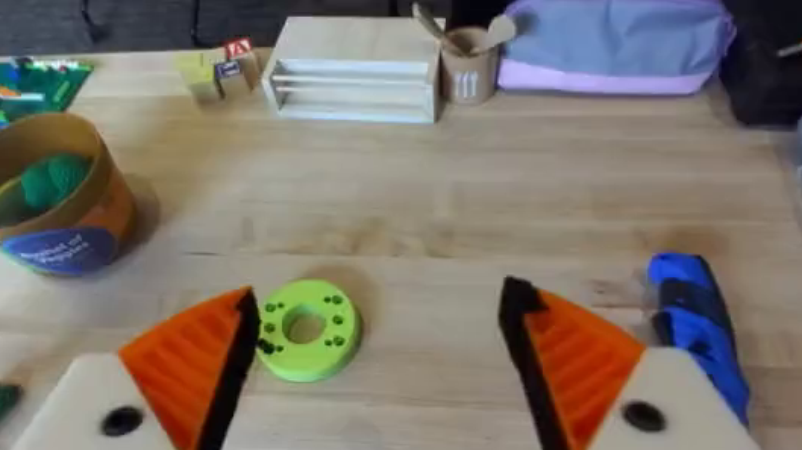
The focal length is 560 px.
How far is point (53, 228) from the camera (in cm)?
46.4
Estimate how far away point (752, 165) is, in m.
0.517
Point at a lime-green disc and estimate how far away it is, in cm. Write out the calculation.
Location: (308, 300)
Edge pixels: (309, 279), (309, 381)
Size in the image = 381 − 279 = 102 px
Actual size ≈ 8.9 cm
Distance from the camera = focal length × actual size / size in the image = 560 × 8.9 / 102 = 48.9 cm
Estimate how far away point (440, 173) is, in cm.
55.7
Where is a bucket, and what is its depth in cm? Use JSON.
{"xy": [68, 241], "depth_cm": 48.6}
